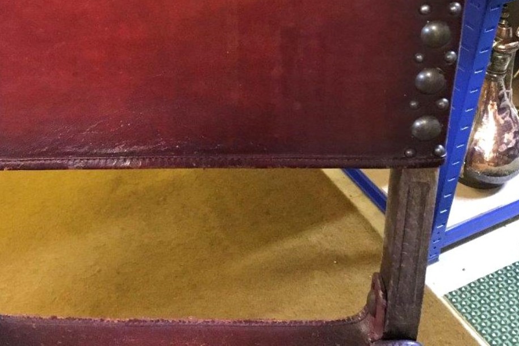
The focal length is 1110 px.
The brass vase at column 496, row 123 has a depth from the camera of 65.5 inches.
Taking depth into account, the red leather chair back at column 167, row 26 and the brass vase at column 496, row 123 are 32.1 inches apart.
The depth at the row of brass studs at column 438, row 29 is 40.2 inches.
